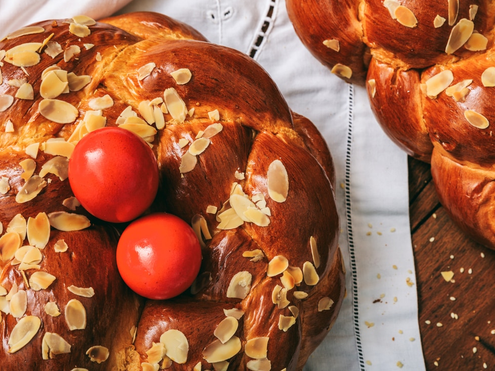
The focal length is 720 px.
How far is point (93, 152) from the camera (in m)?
0.33
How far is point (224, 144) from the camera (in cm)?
37.7
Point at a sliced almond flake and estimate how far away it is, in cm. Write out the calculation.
Position in the image: (68, 221)
Endpoints: (49, 219), (91, 224)
Apparent span = √((91 - 49)² + (224 - 219)²) = 42 px
Actual span ≈ 2.1 cm
Distance = focal length × actual span / apparent span = 720 × 2.1 / 42 = 36.0 cm
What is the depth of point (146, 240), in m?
0.34
